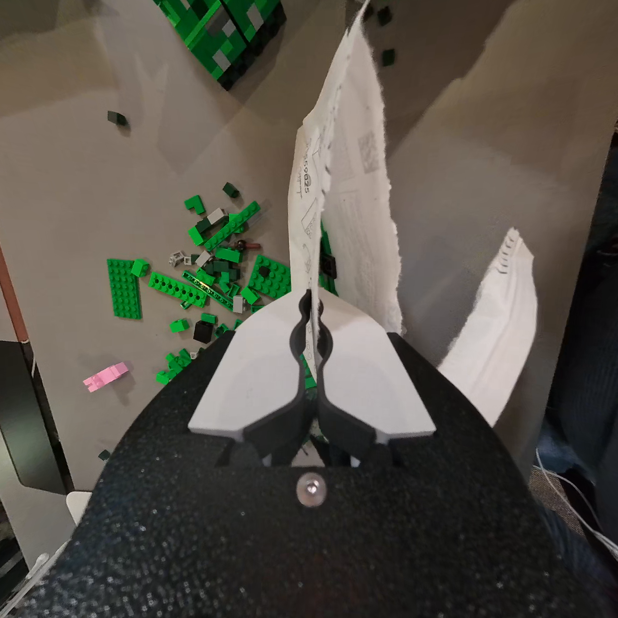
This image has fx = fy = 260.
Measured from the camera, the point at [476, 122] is 18.6 cm away.
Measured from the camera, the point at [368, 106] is 9.1 cm away.
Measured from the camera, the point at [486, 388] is 12.8 cm away.
